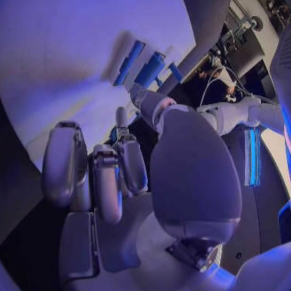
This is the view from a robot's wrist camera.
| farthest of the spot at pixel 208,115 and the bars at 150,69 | spot at pixel 208,115 |
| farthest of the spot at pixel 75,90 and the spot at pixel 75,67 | spot at pixel 75,90 |
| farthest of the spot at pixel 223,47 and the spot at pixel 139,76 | spot at pixel 223,47 |
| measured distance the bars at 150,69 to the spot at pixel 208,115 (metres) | 0.314 |
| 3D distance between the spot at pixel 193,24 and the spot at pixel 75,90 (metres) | 0.226 |
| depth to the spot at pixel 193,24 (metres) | 0.131 |
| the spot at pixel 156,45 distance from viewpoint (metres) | 0.126 |
